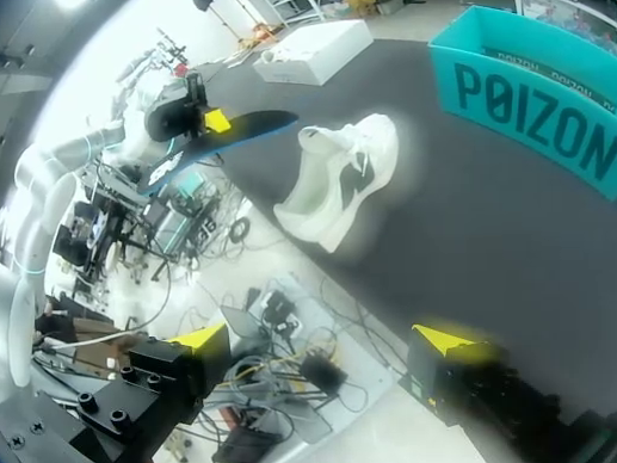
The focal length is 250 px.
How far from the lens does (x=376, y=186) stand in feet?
1.382

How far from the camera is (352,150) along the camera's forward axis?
378 millimetres

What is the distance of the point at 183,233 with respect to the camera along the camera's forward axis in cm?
201.2

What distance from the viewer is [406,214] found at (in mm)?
385

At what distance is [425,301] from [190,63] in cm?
496.5

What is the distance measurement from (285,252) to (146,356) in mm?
1425

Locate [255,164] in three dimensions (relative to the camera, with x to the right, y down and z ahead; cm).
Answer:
(-14.4, -18.4, 66.4)

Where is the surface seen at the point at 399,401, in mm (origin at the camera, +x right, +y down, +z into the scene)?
(378, 727, 848)

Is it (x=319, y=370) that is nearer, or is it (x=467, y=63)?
(x=467, y=63)

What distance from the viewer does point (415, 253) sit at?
1.156 feet

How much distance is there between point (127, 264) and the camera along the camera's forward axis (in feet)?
8.880

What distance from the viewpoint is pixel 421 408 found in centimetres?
78.3

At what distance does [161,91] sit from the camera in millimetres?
361

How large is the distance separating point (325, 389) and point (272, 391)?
249mm

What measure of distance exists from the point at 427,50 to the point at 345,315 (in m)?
1.092

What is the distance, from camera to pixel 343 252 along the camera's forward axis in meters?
0.418

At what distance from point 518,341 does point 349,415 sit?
2.870 feet

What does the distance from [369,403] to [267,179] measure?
916 mm

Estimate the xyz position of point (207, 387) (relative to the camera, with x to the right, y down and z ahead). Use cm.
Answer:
(-4.0, 6.0, 7.9)

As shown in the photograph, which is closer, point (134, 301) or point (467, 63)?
point (467, 63)

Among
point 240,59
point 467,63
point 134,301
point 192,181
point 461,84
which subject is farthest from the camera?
point 134,301

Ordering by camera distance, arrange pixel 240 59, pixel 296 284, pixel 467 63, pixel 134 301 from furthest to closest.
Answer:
pixel 134 301, pixel 240 59, pixel 296 284, pixel 467 63
